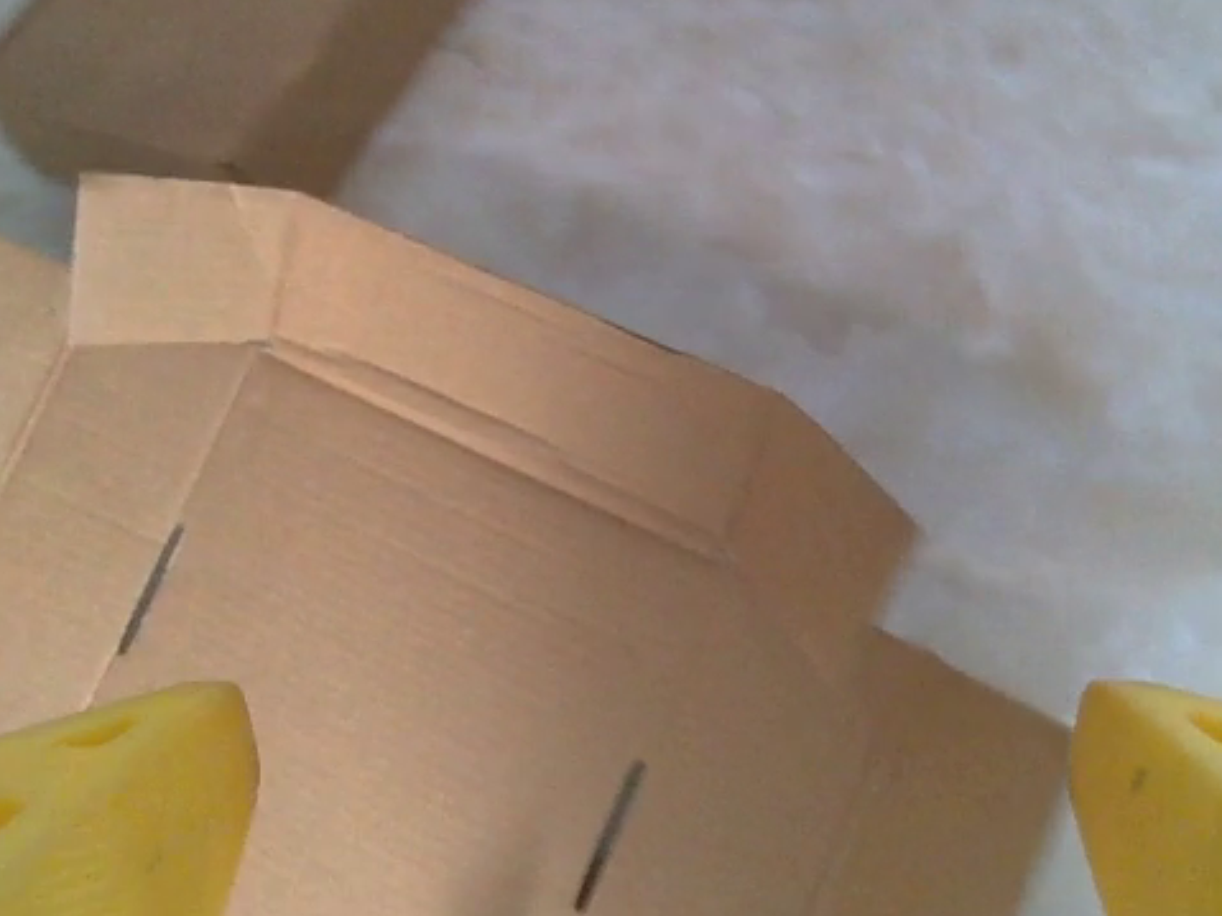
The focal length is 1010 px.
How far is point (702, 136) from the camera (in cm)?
39.2
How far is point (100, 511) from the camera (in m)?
0.273
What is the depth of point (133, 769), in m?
0.074
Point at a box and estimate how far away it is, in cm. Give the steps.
Position in the image: (253, 11)
Opposite edges: (23, 8), (438, 37)
Apparent size = √((438 − 23)² + (37 − 8)²) = 416 px
Physical size ≈ 17.4 cm
Distance = focal length × physical size ÷ apparent size = 1010 × 17.4 ÷ 416 = 42.2 cm
